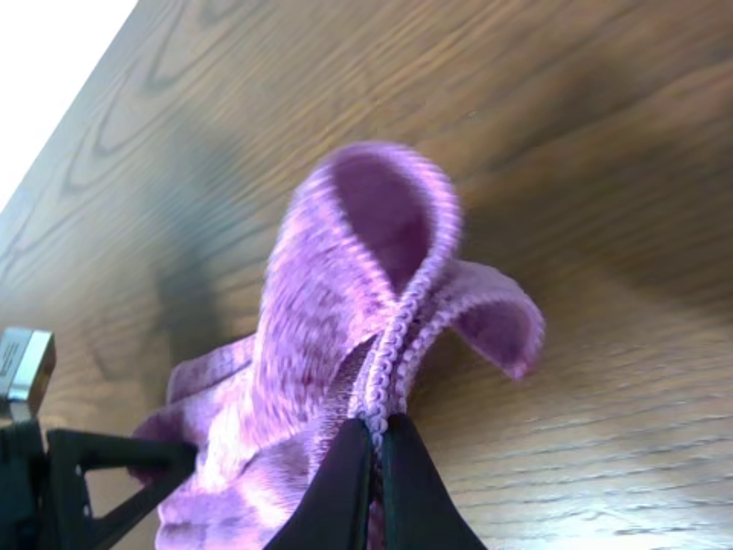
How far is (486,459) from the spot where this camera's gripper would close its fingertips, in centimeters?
10.0

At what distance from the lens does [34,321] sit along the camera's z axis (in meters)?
0.567

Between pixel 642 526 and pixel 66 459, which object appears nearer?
pixel 642 526

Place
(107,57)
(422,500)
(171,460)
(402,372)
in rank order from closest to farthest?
(422,500) < (402,372) < (171,460) < (107,57)

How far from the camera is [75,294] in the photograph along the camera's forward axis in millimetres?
483

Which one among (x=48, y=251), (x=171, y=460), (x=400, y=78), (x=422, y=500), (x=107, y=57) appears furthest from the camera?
(x=48, y=251)

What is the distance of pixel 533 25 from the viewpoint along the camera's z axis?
18.3 centimetres

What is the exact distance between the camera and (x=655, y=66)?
153 mm

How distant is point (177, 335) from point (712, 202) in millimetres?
311

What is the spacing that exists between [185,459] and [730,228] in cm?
28.0

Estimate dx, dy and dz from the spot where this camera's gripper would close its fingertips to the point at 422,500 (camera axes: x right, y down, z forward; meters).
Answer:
(0.006, -0.006, -0.032)

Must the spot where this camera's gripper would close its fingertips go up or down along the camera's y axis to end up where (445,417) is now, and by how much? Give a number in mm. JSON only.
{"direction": "down", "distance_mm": 21}

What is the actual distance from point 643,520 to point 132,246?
1.279 feet

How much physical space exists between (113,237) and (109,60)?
0.188 meters

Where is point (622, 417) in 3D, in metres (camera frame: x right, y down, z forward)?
(0.079, 0.044, 0.151)

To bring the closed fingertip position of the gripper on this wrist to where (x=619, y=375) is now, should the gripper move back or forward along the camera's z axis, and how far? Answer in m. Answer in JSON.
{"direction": "forward", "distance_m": 0.058}

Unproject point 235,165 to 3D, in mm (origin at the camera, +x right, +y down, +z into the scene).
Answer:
(-82, -69, 312)

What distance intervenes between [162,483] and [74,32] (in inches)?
18.08

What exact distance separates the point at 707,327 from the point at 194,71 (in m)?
0.355

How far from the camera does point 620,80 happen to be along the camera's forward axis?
160 millimetres

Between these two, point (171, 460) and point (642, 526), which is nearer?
point (642, 526)

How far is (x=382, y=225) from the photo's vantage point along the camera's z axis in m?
0.151

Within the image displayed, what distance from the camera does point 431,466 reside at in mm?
72

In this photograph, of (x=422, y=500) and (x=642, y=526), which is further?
(x=642, y=526)

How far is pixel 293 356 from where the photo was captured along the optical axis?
0.174 meters

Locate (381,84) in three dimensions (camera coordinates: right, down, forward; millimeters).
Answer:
(7, -90, 234)

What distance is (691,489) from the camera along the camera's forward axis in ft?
0.450
